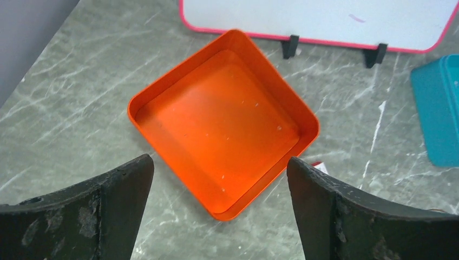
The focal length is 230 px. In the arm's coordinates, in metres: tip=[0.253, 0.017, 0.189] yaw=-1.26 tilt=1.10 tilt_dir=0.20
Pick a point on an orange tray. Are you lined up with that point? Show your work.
Orange tray: pixel (220, 116)
Going straight down, the gripper lands at: (196, 170)
Offset right in the picture ≈ 0.032 m
Offset up in the picture ≈ 0.078 m
Picture right, in the arm's axes = (cos(yaw), sin(yaw)) = (cos(-1.26), sin(-1.26)) = (0.306, -0.952)
Picture up, in the arm's axes = (-sin(yaw), cos(yaw)) = (0.952, 0.306)
Move = offset right · picture right + offset up · picture up = 0.032 · (0.306, -0.952) + 0.078 · (0.952, 0.306) = (0.084, -0.007) m
New position = tip + move = (0.253, 0.017) + (0.084, -0.007) = (0.337, 0.010) m
Length of the move = √(0.084² + (-0.007)²) = 0.084 m
Lined up (within 0.02 m)? 0.084 ≥ 0.02, so no
